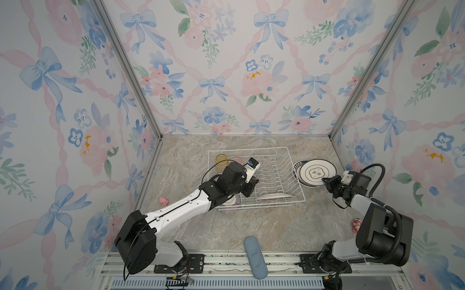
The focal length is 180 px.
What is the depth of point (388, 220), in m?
0.486
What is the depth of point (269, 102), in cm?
107.3
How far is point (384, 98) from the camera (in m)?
0.831
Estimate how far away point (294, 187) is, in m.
0.899
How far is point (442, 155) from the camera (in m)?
0.590
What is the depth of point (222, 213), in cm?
88.6
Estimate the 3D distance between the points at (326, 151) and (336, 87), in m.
0.381
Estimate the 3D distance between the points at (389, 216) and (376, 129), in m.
0.565
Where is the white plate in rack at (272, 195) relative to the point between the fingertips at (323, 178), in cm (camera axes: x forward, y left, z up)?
-10.7, 28.4, -6.1
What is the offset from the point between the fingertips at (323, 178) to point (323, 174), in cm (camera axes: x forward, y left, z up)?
1.4, -1.0, 2.3
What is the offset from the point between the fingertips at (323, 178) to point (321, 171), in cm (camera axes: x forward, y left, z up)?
3.1, -0.5, 3.6
